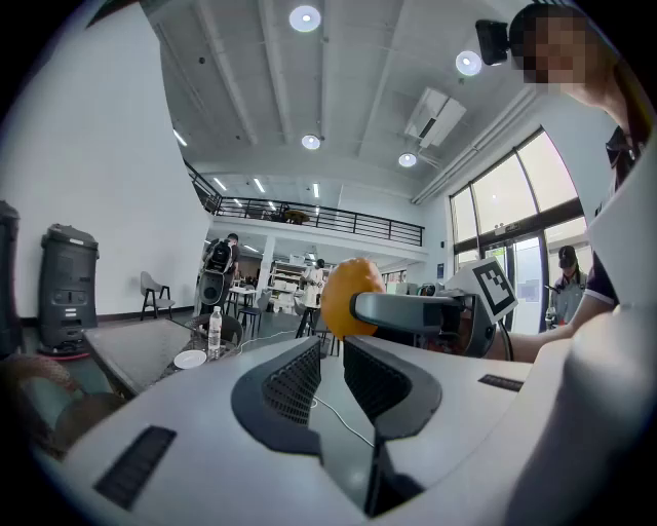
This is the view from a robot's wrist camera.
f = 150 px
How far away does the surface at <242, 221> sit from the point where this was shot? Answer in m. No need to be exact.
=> 4.47 m
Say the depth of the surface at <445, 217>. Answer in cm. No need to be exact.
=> 388 cm
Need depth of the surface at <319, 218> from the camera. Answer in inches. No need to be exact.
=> 196 in
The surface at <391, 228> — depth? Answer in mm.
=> 4906 mm
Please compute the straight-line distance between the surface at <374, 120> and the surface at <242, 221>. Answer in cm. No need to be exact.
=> 493 cm
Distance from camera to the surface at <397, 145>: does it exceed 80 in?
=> yes
